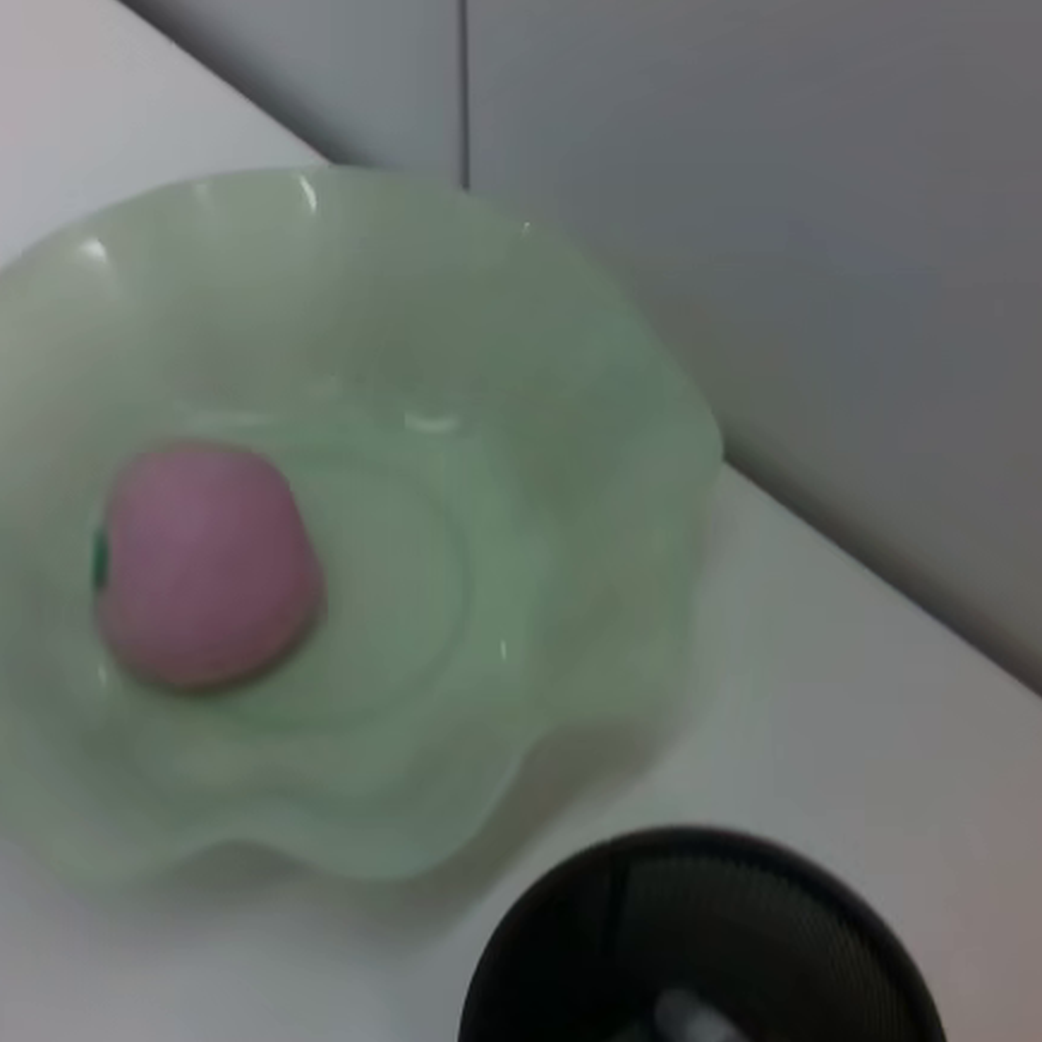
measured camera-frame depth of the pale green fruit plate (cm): 39.9
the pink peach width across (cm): 5.7
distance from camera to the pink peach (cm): 36.0
